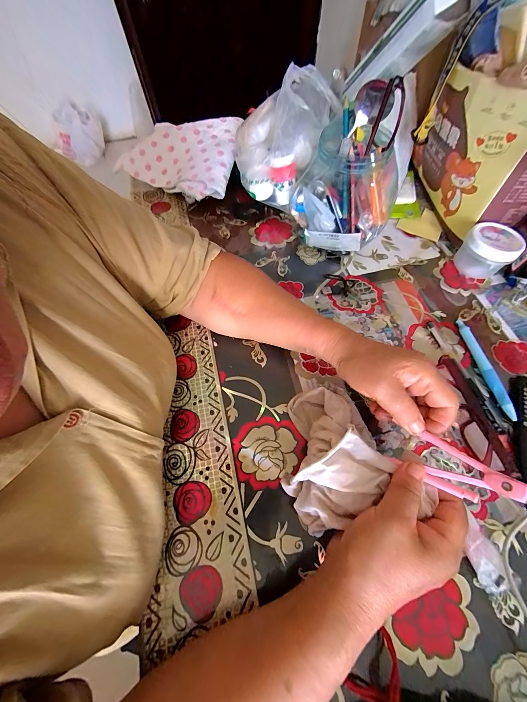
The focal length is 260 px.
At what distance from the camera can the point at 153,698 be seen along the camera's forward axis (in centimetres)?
17.6

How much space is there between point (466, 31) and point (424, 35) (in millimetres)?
50

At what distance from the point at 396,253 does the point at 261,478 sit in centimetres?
38.3

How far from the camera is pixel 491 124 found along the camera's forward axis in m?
0.314

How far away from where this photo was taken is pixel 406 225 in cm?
44.2

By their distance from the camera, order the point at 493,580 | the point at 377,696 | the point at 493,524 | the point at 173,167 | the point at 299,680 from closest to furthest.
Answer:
the point at 299,680 < the point at 377,696 < the point at 493,580 < the point at 493,524 < the point at 173,167

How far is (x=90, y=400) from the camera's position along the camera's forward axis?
0.194 meters

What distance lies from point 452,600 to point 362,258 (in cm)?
40.5

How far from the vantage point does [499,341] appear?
0.337m

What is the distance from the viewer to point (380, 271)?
399 millimetres

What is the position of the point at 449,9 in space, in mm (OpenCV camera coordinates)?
(215, -395, 303)

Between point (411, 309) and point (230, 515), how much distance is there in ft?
1.118

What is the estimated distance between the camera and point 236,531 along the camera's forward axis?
25.0cm

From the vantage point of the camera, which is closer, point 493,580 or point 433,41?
point 493,580

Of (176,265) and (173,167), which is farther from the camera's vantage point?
(173,167)

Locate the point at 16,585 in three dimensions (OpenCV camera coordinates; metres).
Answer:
(-0.127, 0.120, 0.134)

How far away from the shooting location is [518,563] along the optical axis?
0.231m

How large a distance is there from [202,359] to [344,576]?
0.825 ft

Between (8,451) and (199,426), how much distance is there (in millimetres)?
169

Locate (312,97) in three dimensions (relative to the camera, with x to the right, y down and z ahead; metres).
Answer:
(0.070, -0.363, 0.375)

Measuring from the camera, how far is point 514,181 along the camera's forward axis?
327 mm

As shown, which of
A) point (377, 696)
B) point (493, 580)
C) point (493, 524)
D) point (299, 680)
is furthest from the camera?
point (493, 524)

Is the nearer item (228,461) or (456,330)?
(228,461)
